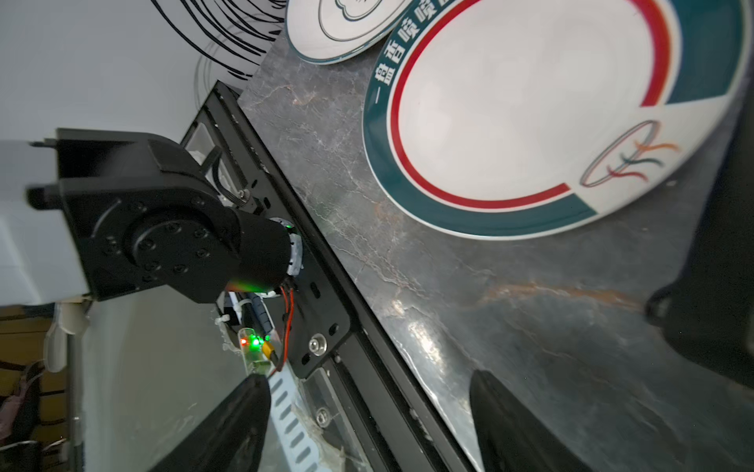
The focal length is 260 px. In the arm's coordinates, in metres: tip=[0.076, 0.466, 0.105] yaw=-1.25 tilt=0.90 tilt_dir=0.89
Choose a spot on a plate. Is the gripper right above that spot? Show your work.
Plate: at (538, 107)
Where the gripper would land: (454, 353)
Error right in the picture ≈ 0.066 m
Error up in the picture ≈ 0.141 m
Picture right, in the arm's axes = (cos(yaw), sin(yaw)) = (cos(-1.25), sin(-1.25)) = (0.315, -0.949)
Picture up, in the arm's axes = (-sin(yaw), cos(yaw)) = (0.949, 0.315)
Move = error right · picture right + error up · picture up = 0.066 · (0.315, -0.949) + 0.141 · (0.949, 0.315) = (0.155, -0.018) m
New position = tip + move = (0.076, 0.466) + (0.155, -0.018) = (0.231, 0.448) m
Distance to move = √(0.155² + (-0.018)²) = 0.156 m
Lined up (within 0.02 m)? 0.156 ≥ 0.02, so no
